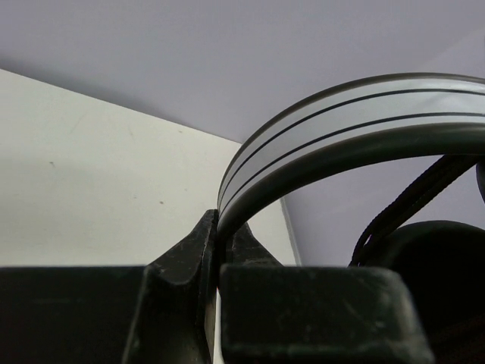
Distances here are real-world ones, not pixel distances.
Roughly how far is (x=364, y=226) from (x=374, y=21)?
46.9cm

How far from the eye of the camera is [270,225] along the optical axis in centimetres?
79.5

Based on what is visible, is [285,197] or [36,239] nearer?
[36,239]

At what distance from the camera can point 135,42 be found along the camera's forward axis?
0.514 meters

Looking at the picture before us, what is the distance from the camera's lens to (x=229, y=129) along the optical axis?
2.585 ft

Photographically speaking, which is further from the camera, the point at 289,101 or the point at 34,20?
the point at 289,101

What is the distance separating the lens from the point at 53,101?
540 millimetres

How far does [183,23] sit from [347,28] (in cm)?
30.7

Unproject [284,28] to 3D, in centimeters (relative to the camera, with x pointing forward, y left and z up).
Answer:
(53.8, -8.8, 28.5)

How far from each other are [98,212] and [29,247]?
114 mm

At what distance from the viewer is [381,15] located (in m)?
0.545

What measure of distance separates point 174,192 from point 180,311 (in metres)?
0.594

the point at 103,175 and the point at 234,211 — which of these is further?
the point at 103,175

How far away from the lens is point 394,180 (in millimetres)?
725

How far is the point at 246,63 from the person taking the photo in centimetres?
59.6

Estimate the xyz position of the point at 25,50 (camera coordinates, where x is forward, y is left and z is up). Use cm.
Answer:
(49.4, 35.6, 22.6)

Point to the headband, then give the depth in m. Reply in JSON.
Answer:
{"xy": [341, 121], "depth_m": 0.087}

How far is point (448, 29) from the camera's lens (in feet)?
1.961
